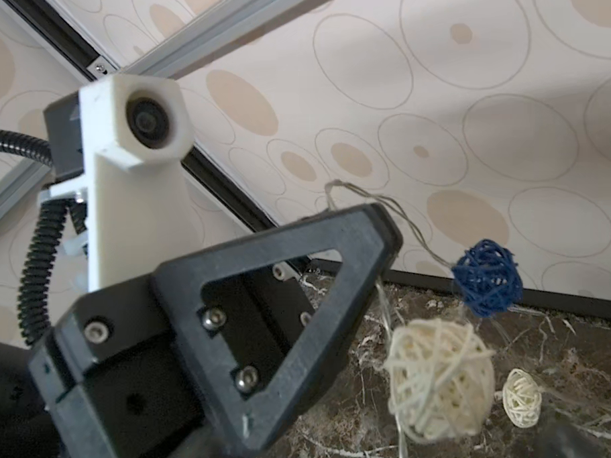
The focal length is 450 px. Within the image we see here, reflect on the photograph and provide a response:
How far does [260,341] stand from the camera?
0.530ft

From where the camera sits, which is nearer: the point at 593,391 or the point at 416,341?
the point at 416,341

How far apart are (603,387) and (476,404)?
1.279 ft

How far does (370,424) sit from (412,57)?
40.9cm

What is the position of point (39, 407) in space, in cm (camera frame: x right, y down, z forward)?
(-10.3, 6.5, 20.6)

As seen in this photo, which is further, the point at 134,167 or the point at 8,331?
the point at 8,331

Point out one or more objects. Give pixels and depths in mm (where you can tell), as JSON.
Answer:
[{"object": "cream ball", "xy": [438, 387], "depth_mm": 114}, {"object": "blue ball", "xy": [485, 276]}]

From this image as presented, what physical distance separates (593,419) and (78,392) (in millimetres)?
432

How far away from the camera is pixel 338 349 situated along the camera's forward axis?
0.15 metres

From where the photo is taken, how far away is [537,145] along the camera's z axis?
0.36 m

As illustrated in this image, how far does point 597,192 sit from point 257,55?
1.196ft

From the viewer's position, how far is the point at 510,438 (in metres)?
0.44

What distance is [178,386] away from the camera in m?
0.16

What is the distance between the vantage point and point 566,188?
0.38 meters

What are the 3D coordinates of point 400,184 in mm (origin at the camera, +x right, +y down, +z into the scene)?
(118, -51, 537)

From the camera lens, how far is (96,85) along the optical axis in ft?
0.58

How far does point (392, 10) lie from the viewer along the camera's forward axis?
0.34 meters

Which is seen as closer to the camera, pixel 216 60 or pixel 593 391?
pixel 593 391
